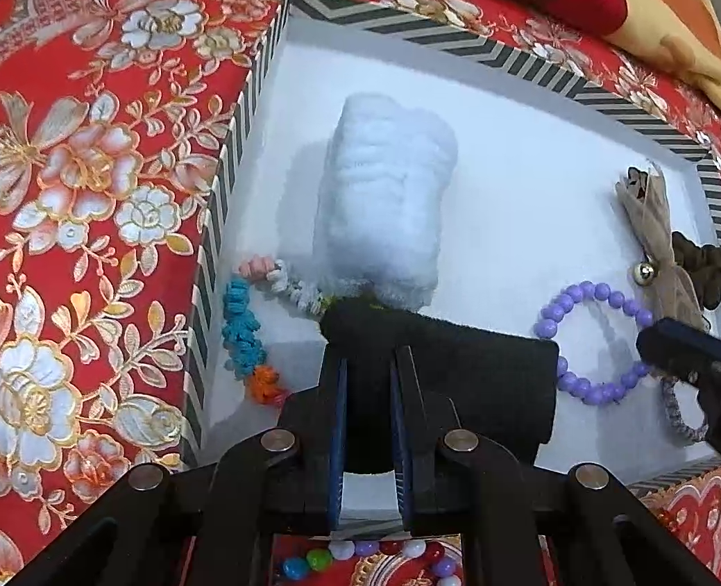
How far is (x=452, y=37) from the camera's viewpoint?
0.195 m

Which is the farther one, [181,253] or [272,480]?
[181,253]

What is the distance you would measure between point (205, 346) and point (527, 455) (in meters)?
0.126

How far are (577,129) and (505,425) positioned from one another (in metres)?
0.205

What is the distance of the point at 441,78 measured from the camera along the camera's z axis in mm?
219

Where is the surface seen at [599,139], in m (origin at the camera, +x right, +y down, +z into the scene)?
(0.164, -0.101, 0.245)

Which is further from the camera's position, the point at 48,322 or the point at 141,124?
the point at 141,124

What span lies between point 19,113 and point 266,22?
0.148 meters

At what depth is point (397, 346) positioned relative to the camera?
0.124m

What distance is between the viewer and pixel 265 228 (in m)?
0.168

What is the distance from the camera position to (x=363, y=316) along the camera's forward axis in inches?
4.93

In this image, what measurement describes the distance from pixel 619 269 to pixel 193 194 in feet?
0.746

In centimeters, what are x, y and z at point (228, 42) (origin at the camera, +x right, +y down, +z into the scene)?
(-7.2, -13.4, 19.5)

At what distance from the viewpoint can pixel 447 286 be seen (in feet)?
0.598

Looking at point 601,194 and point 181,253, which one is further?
point 601,194

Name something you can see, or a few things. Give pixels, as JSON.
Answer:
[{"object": "black knit band", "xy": [460, 374]}, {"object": "white fluffy band", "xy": [384, 194]}]

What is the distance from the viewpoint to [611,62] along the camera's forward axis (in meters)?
0.296

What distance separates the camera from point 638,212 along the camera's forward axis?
21.4cm
